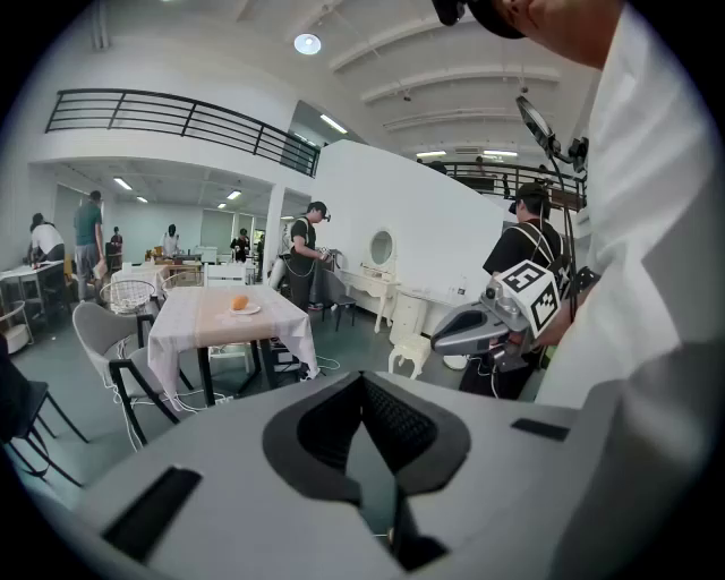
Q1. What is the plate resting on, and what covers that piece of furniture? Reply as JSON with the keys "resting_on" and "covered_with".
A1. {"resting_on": "table", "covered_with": "tablecloth"}

Q2. ok so the food @ (239, 301) and the spot at (360, 288), which one is further away from the camera in this shot
A2. spot at (360, 288)

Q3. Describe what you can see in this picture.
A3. A wide fisheye view past your gripper shows a large white-walled hall with several people, some wearing equipment, around tables, chairs and a white dressing table with an oval mirror.

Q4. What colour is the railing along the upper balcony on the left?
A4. Black

Q5. What margin of depth does the spot at (414, 252) have over the spot at (460, 296)? Answer in metres. No need to be exact. Leave out the unit.
A5. 0.4

Q6. Given the spot at (284, 148) and the spot at (445, 280), return the one closer to the camera.
A6. spot at (445, 280)

